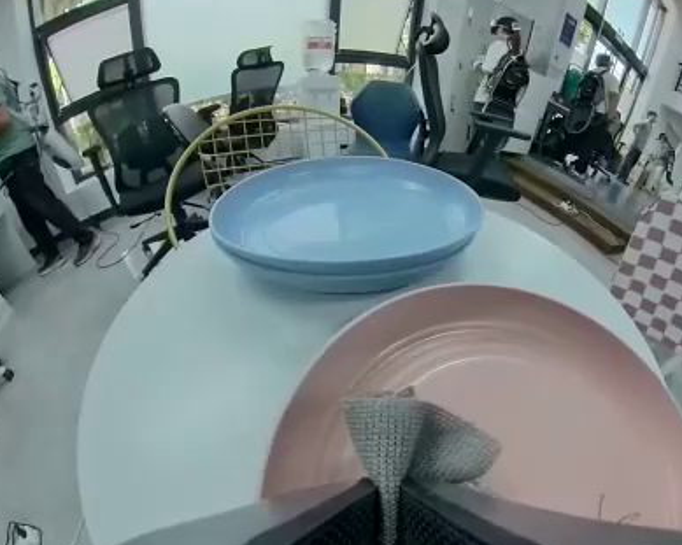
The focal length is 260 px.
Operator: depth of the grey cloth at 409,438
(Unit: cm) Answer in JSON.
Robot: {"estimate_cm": 8.2}
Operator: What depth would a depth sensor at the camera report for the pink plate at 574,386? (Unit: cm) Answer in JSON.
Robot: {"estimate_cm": 12.7}
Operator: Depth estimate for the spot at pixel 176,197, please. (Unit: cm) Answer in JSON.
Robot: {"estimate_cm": 117.6}
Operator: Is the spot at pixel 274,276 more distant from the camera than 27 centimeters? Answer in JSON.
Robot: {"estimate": false}
